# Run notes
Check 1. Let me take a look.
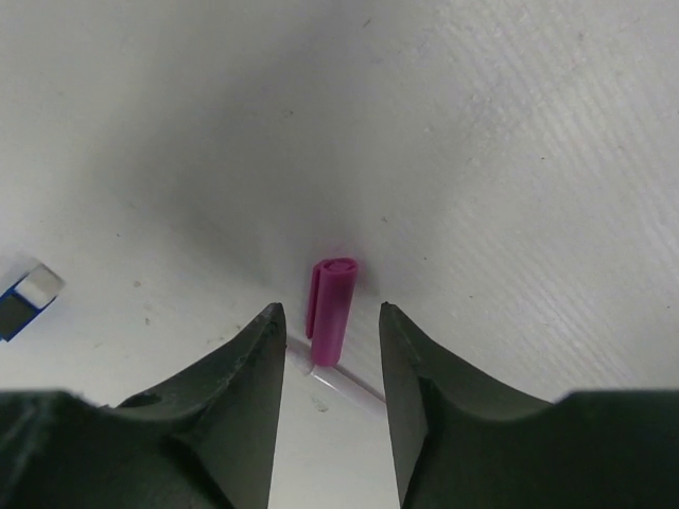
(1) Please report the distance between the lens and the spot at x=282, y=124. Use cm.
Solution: About 13.2 cm
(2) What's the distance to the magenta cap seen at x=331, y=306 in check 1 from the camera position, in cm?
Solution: About 15.3 cm
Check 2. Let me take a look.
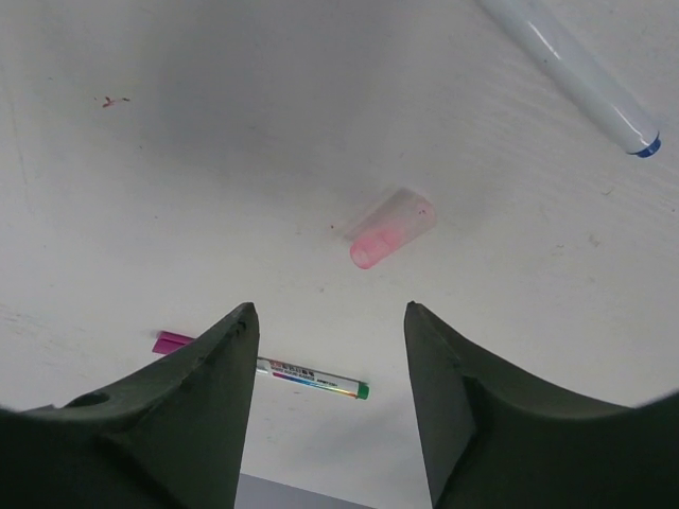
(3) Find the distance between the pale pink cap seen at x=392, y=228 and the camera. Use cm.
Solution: About 18.7 cm
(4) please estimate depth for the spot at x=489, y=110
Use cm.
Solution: About 14.1 cm
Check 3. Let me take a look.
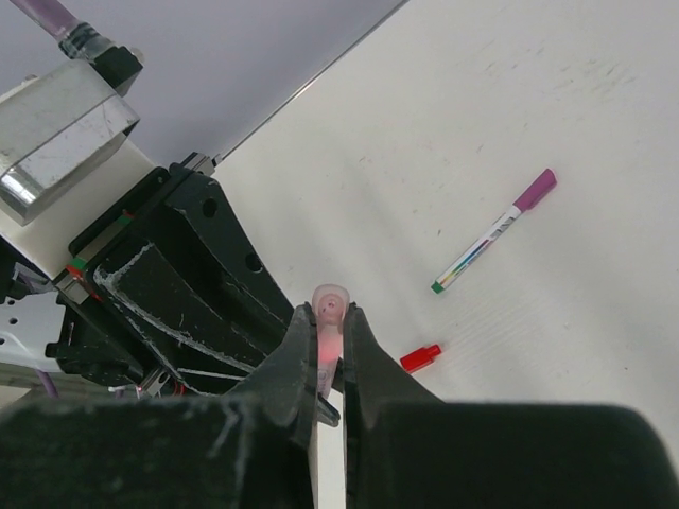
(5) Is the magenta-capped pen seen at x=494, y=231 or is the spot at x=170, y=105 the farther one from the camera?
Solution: The spot at x=170, y=105
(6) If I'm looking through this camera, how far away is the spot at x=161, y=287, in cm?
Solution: About 16.8 cm
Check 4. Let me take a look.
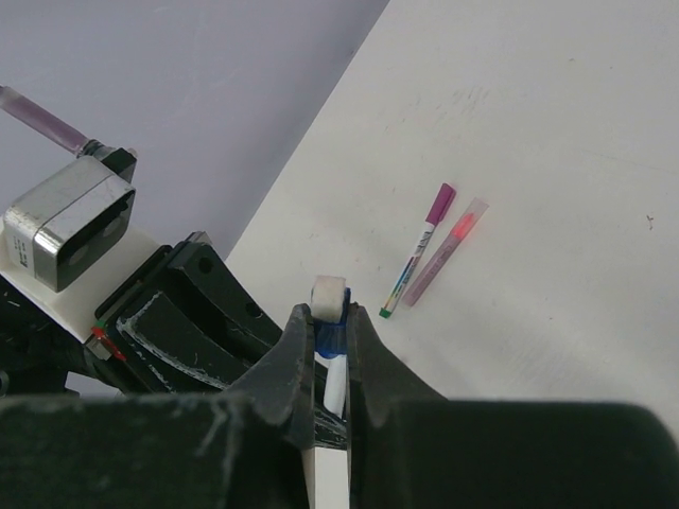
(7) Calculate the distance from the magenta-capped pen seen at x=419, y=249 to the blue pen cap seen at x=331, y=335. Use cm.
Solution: About 33.1 cm
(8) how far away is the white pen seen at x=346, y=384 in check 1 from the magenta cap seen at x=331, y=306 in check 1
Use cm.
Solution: About 4.1 cm
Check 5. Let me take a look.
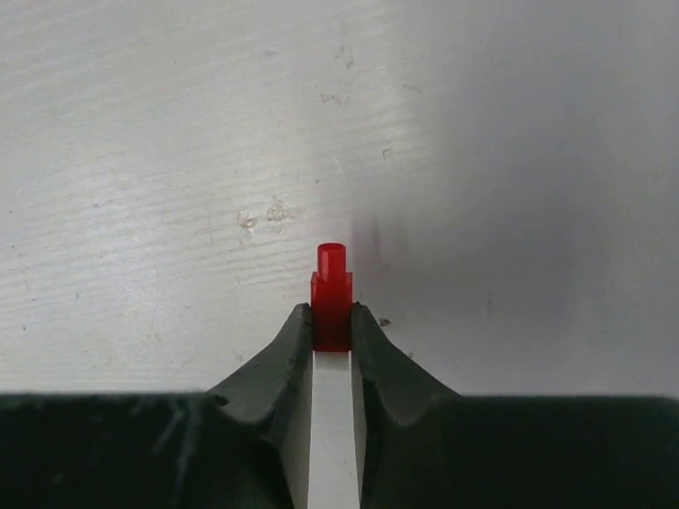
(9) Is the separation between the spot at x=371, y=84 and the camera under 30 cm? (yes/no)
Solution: Yes
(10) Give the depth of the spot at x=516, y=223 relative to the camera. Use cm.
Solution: About 14.4 cm
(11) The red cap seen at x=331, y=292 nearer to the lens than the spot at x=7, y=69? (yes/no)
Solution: Yes
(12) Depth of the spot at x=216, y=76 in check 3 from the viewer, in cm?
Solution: About 62.5 cm
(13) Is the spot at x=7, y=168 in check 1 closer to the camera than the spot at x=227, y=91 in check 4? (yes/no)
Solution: Yes
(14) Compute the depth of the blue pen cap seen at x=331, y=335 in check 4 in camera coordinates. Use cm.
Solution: About 11.1 cm
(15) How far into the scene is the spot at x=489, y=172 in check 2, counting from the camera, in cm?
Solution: About 15.8 cm
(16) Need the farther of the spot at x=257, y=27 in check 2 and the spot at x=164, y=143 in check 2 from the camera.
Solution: The spot at x=164, y=143 in check 2
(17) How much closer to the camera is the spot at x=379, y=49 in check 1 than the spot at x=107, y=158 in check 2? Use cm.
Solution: 6.0 cm
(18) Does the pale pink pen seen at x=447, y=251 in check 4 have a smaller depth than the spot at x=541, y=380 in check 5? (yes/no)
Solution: No
